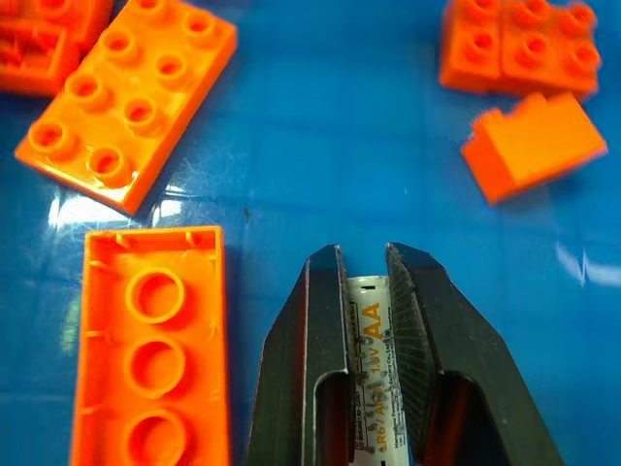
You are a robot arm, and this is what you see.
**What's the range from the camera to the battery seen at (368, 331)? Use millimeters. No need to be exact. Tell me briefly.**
The camera is 92mm from the battery seen at (368, 331).

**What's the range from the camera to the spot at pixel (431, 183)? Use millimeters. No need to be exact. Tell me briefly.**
The camera is 122mm from the spot at pixel (431, 183).

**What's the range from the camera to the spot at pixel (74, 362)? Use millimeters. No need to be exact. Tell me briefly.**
The camera is 94mm from the spot at pixel (74, 362).

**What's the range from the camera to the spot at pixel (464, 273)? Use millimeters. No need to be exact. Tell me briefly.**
The camera is 114mm from the spot at pixel (464, 273).

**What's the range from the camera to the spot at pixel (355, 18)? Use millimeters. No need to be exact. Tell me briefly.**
The camera is 139mm from the spot at pixel (355, 18).

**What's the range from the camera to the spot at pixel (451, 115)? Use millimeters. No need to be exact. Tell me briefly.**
The camera is 131mm from the spot at pixel (451, 115).

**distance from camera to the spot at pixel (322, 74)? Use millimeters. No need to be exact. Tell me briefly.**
Maybe 131mm.

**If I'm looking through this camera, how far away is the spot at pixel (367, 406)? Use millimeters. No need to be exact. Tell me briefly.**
About 85mm.

